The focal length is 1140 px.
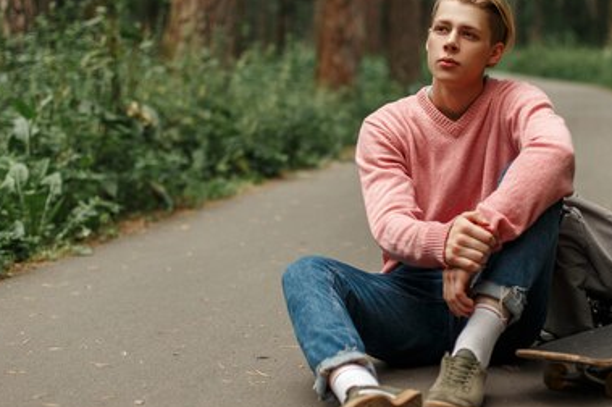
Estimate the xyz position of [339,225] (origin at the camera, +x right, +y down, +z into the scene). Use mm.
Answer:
(271, 174, 9104)

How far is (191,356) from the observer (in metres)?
5.27

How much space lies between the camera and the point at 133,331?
228 inches

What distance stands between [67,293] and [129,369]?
5.76 feet

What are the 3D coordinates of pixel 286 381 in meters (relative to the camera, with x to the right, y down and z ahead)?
(-0.08, 0.75, 4.80)

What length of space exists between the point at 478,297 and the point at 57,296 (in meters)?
3.11

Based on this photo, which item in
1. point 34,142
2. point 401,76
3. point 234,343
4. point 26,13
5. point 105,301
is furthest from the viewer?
point 401,76

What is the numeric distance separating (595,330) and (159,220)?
542 centimetres

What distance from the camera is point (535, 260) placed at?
4.30m

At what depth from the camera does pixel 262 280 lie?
277 inches

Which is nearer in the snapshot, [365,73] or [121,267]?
[121,267]

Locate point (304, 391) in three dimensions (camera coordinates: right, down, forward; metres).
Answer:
(-0.01, 0.76, 4.65)

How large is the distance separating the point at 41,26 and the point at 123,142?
147 centimetres

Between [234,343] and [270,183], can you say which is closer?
[234,343]

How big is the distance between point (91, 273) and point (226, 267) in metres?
0.85

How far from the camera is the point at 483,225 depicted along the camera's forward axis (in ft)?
13.6

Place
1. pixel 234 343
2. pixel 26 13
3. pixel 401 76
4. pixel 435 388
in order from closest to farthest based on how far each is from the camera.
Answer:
pixel 435 388 → pixel 234 343 → pixel 26 13 → pixel 401 76

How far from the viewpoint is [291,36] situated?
15.1m

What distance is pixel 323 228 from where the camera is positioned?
8988mm

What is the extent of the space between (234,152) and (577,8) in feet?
174

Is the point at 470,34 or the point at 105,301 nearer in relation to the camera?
the point at 470,34

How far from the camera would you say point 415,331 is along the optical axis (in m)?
4.74

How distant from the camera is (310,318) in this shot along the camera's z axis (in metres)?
4.27
